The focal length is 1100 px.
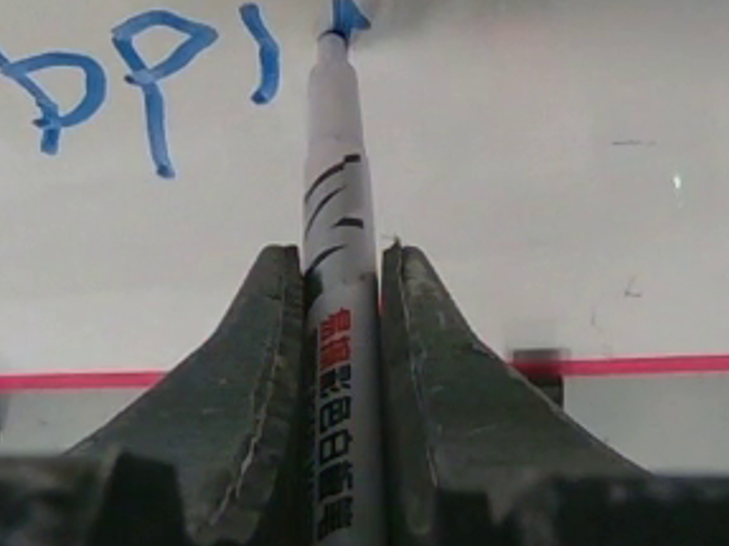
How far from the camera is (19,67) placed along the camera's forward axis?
193mm

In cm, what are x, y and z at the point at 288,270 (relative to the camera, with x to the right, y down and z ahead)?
(-0.9, -0.1, 13.0)

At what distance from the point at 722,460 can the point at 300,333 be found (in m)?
0.223

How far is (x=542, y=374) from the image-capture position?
27.4 centimetres

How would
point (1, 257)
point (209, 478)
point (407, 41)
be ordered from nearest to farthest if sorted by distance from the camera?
point (209, 478) < point (407, 41) < point (1, 257)

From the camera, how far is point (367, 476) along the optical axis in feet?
0.248

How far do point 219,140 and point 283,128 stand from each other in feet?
0.042

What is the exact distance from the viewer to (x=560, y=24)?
0.594 feet

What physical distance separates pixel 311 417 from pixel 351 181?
0.056 metres

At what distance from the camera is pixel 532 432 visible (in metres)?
0.085

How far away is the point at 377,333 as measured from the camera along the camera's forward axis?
0.361 feet

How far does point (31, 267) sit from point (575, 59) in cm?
13.0

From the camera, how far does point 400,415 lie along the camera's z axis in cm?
9.2

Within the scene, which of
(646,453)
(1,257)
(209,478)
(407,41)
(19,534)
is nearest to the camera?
(19,534)

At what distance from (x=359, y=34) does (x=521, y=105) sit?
0.034 meters

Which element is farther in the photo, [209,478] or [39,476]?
[209,478]

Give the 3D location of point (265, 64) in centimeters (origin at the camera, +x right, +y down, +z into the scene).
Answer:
(-1.8, -3.7, 19.1)

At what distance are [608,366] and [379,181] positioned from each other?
0.089m

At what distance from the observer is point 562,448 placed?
0.268 ft

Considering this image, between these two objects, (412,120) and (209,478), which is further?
(412,120)

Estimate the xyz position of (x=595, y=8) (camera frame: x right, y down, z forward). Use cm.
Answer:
(3.8, -4.4, 17.8)

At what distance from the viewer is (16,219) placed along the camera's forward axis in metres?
0.231

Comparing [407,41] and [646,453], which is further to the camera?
[646,453]
